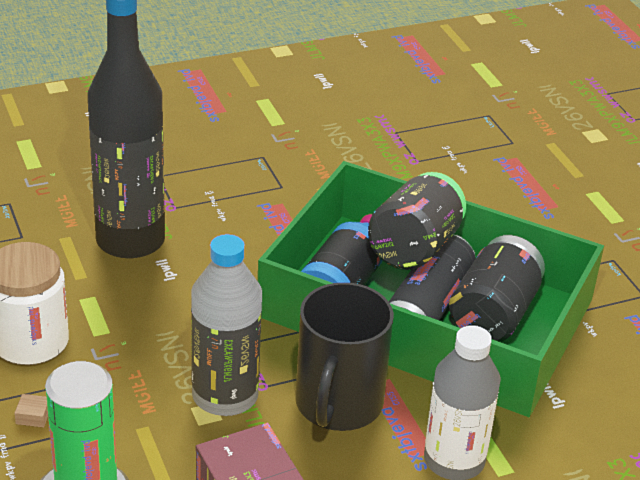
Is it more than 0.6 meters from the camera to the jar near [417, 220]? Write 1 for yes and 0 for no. 1
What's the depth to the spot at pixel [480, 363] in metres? Roughly 1.24 meters
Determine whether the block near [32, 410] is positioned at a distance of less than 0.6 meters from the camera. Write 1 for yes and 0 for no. 0
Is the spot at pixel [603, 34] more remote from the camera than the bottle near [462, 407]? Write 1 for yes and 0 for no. 1
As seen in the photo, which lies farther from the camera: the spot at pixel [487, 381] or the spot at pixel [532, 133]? The spot at pixel [532, 133]
